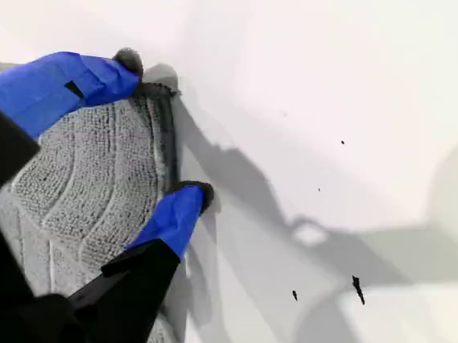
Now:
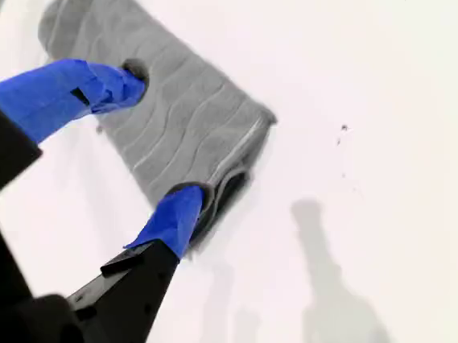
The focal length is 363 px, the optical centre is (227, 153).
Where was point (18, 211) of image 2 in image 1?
out of view
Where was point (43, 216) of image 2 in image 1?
out of view
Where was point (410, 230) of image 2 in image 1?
out of view
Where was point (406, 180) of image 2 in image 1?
out of view
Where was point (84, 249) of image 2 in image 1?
out of view
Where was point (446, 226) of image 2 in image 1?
out of view
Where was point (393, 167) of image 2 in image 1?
out of view
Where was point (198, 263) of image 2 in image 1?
out of view
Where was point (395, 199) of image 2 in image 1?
out of view
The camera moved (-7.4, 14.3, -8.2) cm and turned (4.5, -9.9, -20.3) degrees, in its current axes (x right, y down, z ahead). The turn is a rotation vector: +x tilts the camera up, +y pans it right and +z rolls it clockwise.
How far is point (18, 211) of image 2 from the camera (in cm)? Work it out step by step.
Match in image 1: out of view, so can't triangulate
Estimated depth ≈ 53.1 cm
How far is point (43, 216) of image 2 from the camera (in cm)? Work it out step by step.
Match in image 1: out of view, so can't triangulate
Estimated depth ≈ 47.1 cm
